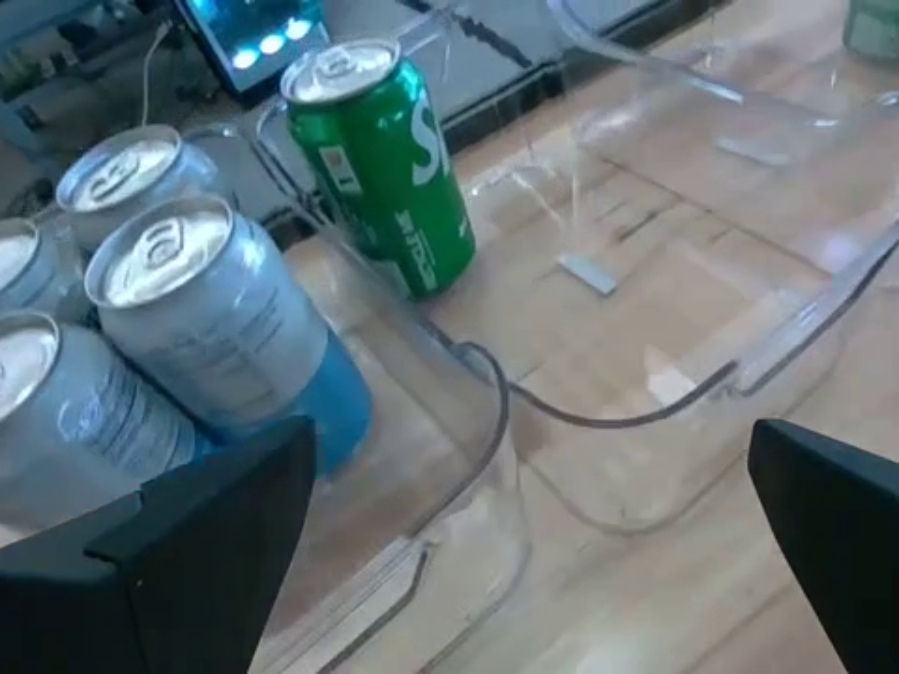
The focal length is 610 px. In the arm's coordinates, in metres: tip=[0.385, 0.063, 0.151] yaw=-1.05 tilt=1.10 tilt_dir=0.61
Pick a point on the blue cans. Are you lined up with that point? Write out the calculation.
Blue cans: at (154, 347)
Spot straight below the gripper: (576, 671)
Offset right in the image ≈ -0.126 m
Offset up in the image ≈ 0.074 m
Image right, in the arm's axes = (cos(yaw), sin(yaw)) = (cos(-1.05), sin(-1.05)) = (0.498, -0.867)
Image up, in the arm's axes = (-sin(yaw), cos(yaw)) = (0.867, 0.498)
Move = offset right * image right + offset up * image up = -0.126 * (0.498, -0.867) + 0.074 * (0.867, 0.498) = (0.001, 0.146) m
New position = tip + move = (0.385, 0.063) + (0.001, 0.146) = (0.386, 0.209) m
Length of the move = sqrt(0.001^2 + 0.146^2) = 0.146 m
Lined up (within 0.02 m)? 0.146 >= 0.02, so no
